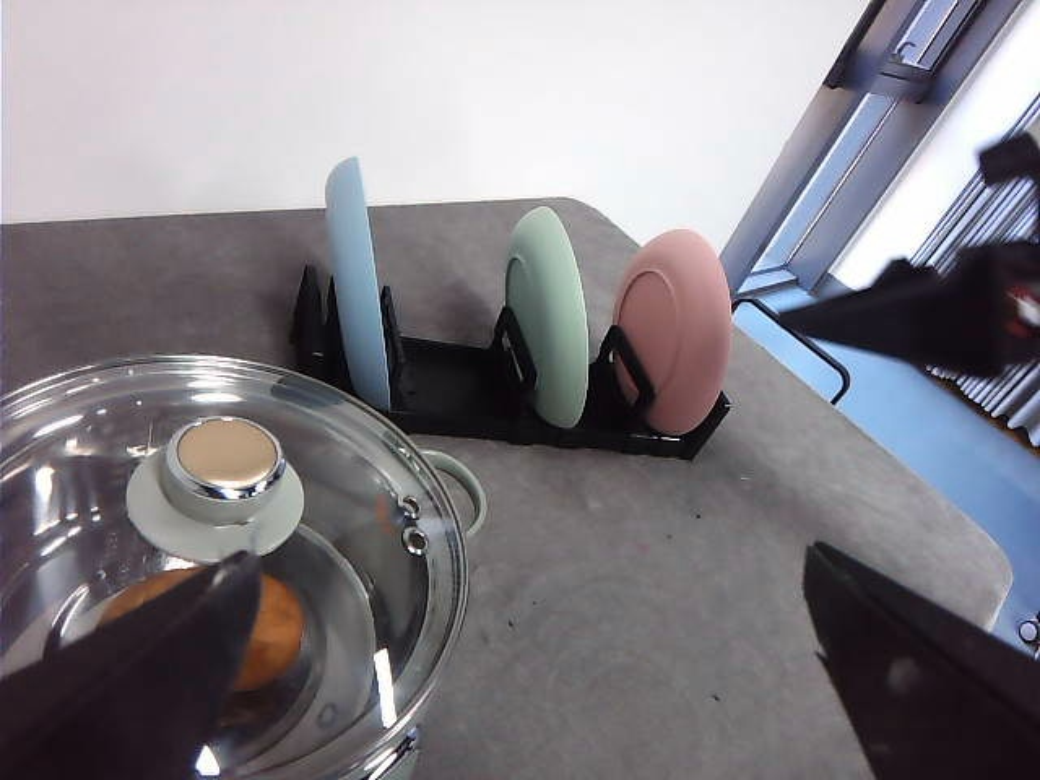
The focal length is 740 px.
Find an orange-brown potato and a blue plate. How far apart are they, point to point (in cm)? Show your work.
Orange-brown potato: at (268, 631), depth ≈ 36.2 cm
Blue plate: at (359, 277), depth ≈ 50.3 cm
Difference across the image ≈ 19.5 cm
Depth difference = 50.3 - 36.2 = 14.1 cm
Straight-line distance = sqrt(difference across the image^2 + depth difference^2) = sqrt(19.5^2 + 14.1^2) = 24.1 cm
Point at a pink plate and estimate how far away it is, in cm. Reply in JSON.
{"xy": [676, 325], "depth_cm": 66.6}
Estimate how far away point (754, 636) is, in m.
0.614
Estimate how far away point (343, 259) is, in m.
0.504
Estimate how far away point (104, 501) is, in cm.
39.6
